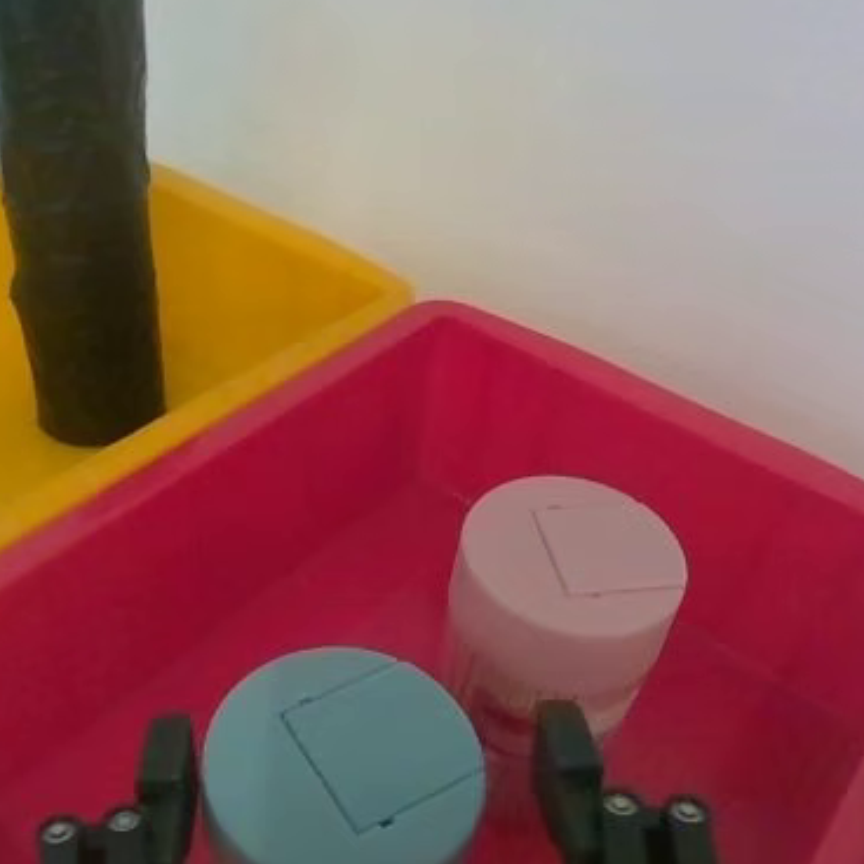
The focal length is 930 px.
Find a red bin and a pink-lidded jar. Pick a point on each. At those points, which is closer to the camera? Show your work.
Red bin: at (839, 675), depth ~ 25.1 cm
Pink-lidded jar: at (562, 585), depth ~ 19.0 cm
Compare the depths: 19.0 < 25.1
Closer to the camera: pink-lidded jar
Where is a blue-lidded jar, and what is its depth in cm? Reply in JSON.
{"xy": [343, 778], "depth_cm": 15.3}
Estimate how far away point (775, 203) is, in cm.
27.5
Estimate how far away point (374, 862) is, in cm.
14.3
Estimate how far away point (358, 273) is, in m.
0.31
